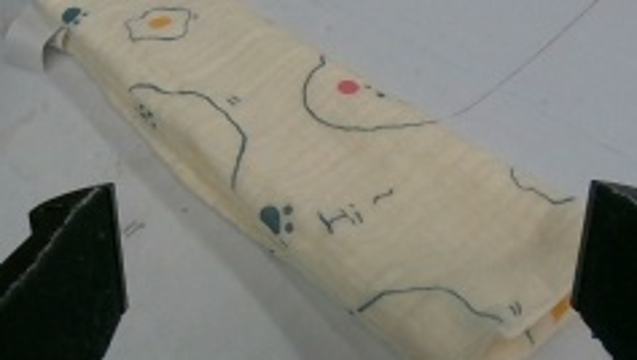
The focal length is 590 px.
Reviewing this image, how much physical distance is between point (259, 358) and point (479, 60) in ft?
0.473

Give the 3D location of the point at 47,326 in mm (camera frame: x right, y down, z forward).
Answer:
(-35, 19, 74)

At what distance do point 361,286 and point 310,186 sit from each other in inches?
1.59

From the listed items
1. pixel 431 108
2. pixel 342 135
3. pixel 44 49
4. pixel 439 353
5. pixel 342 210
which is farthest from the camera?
pixel 44 49

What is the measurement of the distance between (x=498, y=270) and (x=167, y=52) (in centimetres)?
15.5

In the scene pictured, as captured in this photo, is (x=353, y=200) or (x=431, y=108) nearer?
(x=353, y=200)

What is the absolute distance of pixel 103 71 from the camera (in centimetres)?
25.0

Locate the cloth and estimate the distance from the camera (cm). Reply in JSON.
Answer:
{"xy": [323, 181], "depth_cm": 18.6}

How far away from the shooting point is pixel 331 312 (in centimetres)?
18.2

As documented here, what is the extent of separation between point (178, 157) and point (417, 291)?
11.6 cm

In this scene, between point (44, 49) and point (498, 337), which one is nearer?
point (498, 337)

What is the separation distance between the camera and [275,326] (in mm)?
182

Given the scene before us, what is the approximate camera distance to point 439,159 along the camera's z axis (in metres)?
0.185

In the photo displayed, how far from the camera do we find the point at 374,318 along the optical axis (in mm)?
153

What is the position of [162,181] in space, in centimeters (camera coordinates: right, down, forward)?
(-6.2, 0.1, 22.7)

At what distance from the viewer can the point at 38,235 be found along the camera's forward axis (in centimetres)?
8.0

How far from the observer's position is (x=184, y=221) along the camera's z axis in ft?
0.699

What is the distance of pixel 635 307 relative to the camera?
0.288 feet
